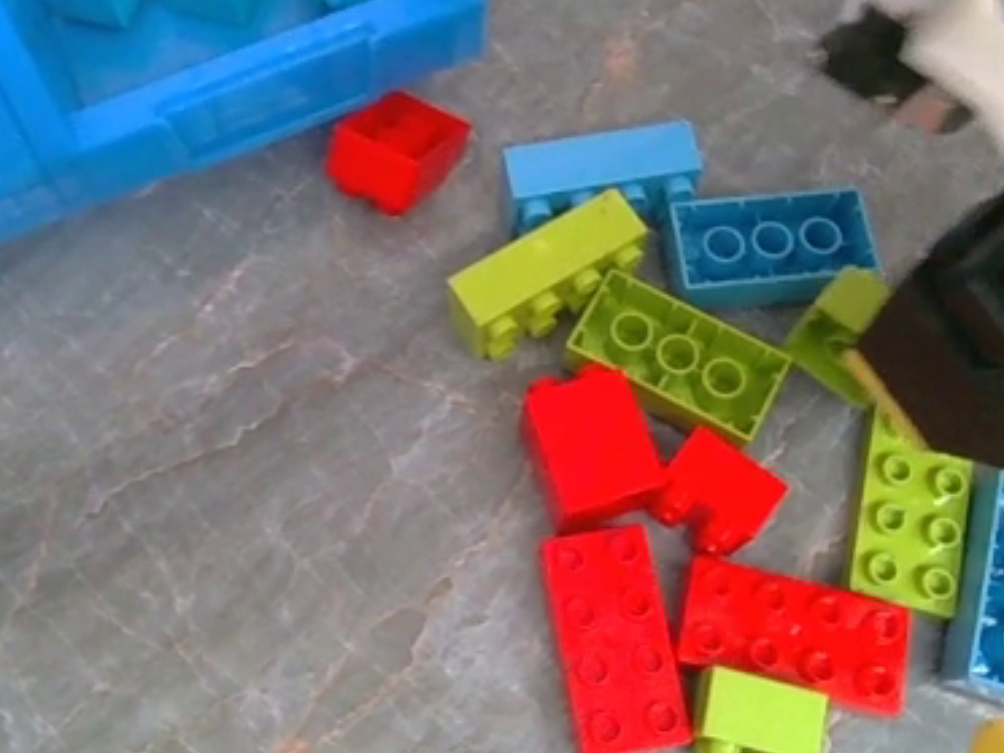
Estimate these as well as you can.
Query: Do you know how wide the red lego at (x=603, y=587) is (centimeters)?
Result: ~3.2 cm.
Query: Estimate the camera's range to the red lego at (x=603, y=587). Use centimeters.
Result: ~31.2 cm.
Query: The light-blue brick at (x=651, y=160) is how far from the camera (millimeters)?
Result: ~348 mm.
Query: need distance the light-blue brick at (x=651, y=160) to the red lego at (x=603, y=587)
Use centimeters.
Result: ~13.9 cm.
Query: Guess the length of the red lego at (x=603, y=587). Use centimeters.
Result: ~6.3 cm.
